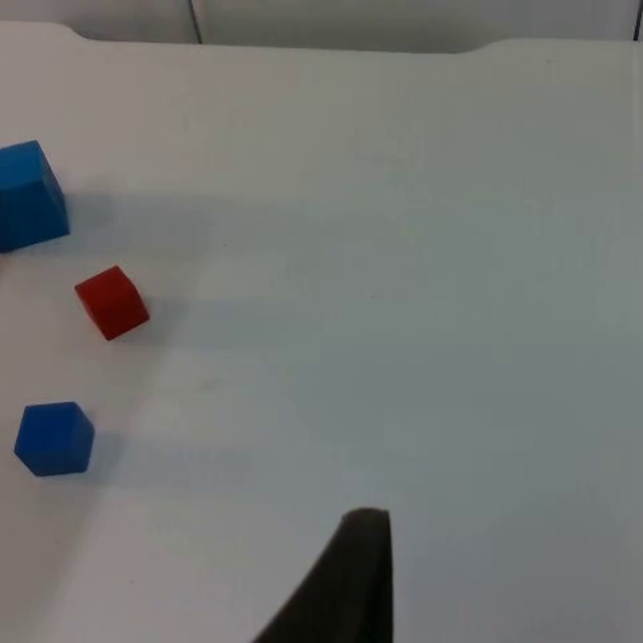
A straight line from the small blue block near x=56, y=434 to the red cube near x=113, y=302 would be ten centimetres long.
The red cube near x=113, y=302 has a depth from the camera of fifty centimetres.
The red cube near x=113, y=302 measures three centimetres across.
The small blue block near x=56, y=434 is at a depth of forty-four centimetres.
